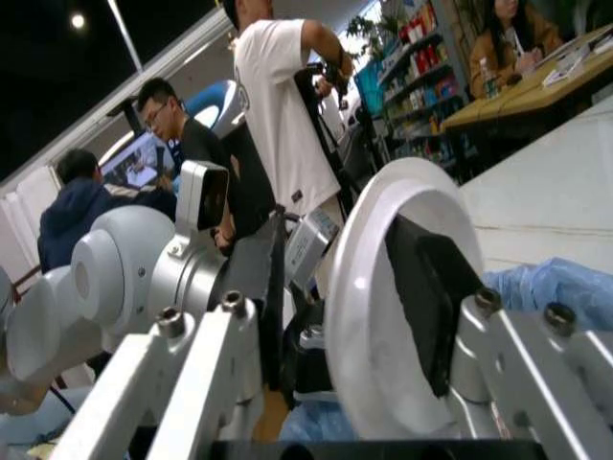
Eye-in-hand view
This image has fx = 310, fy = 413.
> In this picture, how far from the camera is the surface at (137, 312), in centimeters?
Approximately 25 centimeters.
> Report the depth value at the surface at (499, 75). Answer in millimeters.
Roughly 1770 millimeters.
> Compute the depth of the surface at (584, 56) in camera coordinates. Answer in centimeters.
Depth: 131 centimeters.
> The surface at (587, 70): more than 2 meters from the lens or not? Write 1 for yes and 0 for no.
0
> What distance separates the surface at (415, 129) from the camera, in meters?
3.42 meters or so.
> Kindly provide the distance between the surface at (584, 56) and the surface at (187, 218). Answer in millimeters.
Somewhere around 1755 millimeters.
